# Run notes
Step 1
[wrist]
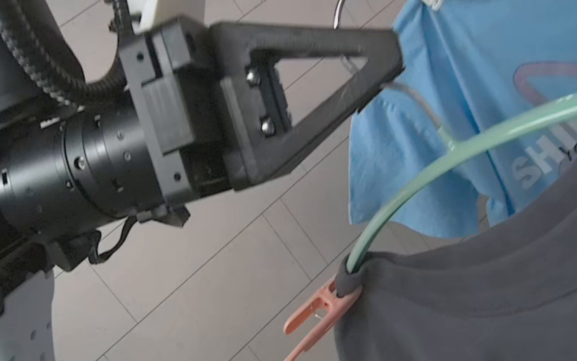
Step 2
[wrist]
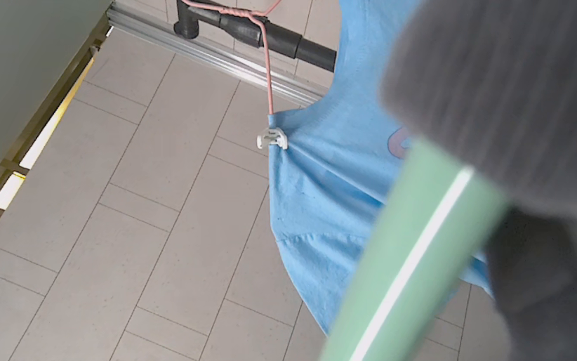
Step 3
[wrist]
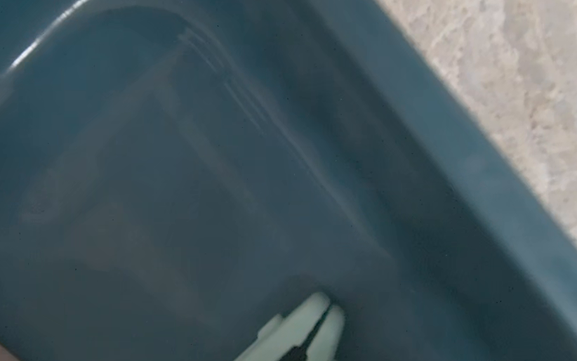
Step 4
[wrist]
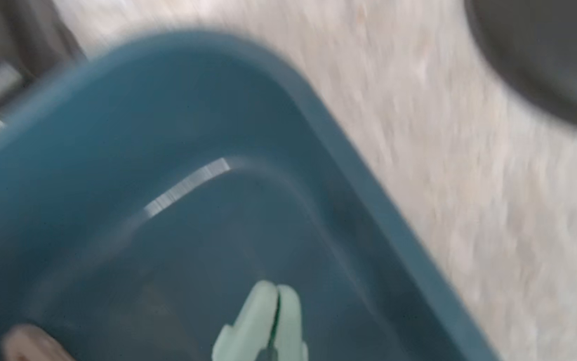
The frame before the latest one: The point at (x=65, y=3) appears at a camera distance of 12.4 centimeters.
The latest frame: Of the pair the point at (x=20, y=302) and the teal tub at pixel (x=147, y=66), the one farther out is the point at (x=20, y=302).
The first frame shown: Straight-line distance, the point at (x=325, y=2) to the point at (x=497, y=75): 36.4 centimeters.
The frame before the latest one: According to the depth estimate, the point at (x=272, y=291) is 11.7 centimeters from the camera.
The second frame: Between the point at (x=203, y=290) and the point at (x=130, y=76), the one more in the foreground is the point at (x=203, y=290).
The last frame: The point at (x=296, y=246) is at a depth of 16.9 centimeters.
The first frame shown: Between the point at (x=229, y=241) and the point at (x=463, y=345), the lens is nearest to the point at (x=463, y=345).
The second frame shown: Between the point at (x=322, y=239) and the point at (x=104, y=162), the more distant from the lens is the point at (x=104, y=162).
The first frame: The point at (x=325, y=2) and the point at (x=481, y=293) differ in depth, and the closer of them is the point at (x=481, y=293).
